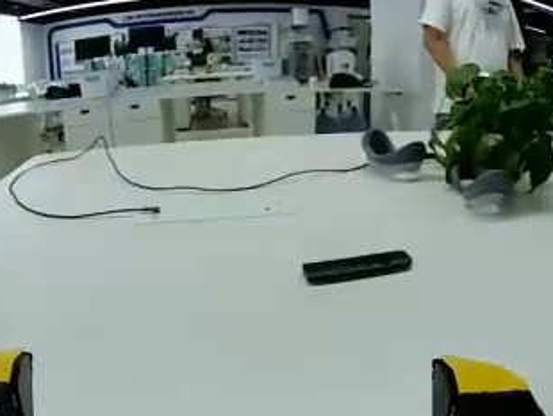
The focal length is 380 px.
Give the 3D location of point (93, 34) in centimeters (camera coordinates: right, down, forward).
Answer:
(-250.9, -237.6, 436.3)

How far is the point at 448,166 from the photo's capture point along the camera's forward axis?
76.0cm

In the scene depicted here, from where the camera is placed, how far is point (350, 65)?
3277 millimetres

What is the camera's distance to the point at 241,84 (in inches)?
108.65

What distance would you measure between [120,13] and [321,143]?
4704 mm

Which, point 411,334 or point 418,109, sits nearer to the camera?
point 411,334

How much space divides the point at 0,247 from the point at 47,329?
0.866 feet

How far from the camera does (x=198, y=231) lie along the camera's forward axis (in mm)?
593

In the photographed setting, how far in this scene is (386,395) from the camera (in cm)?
29.6

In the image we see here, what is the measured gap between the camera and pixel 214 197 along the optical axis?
73.0 centimetres

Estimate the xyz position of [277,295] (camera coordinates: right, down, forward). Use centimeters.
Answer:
(0.2, 10.4, 44.0)

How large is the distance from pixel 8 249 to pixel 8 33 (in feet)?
17.383

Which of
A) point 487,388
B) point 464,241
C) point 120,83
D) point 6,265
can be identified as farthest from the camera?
point 120,83

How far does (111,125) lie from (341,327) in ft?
8.407

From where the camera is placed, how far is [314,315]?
15.98 inches

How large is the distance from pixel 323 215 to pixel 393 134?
0.709 metres

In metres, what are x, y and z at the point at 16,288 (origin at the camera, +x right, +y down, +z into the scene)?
(-0.345, 0.118, 0.414)

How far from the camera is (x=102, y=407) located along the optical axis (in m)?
0.271

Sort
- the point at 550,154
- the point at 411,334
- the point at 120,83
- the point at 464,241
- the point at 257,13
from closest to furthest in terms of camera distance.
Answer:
1. the point at 411,334
2. the point at 464,241
3. the point at 550,154
4. the point at 120,83
5. the point at 257,13

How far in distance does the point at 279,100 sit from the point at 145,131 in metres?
1.014

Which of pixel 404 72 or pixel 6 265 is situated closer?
pixel 6 265

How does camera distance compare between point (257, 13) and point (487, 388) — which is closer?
point (487, 388)

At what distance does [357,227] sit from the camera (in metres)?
0.601
